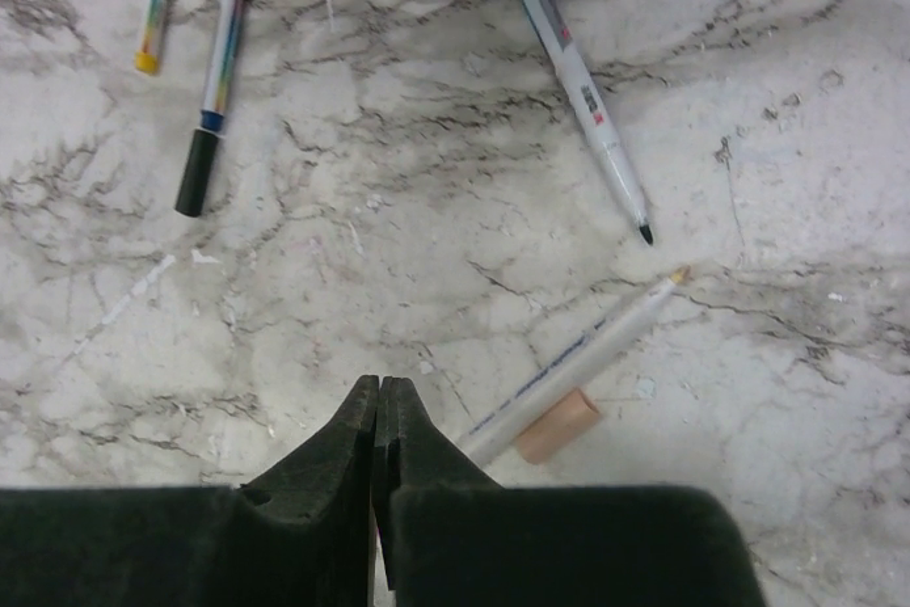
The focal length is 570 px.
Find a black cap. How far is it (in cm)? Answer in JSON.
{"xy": [197, 173], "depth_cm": 27.4}
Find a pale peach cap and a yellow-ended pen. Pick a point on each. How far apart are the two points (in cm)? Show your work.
Pale peach cap: pixel (556, 428), depth ≈ 20.6 cm
Yellow-ended pen: pixel (150, 39), depth ≈ 29.1 cm
Gap across the image ≈ 26.2 cm
Depth gap = 29.1 - 20.6 = 8.5 cm
Straight-line distance = √(gap across the image² + depth gap²) = √(26.2² + 8.5²) = 27.5 cm
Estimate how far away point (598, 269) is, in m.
0.205
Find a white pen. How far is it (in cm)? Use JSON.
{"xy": [585, 354], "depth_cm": 20.5}
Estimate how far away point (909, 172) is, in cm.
17.0
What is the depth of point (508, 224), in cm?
21.9
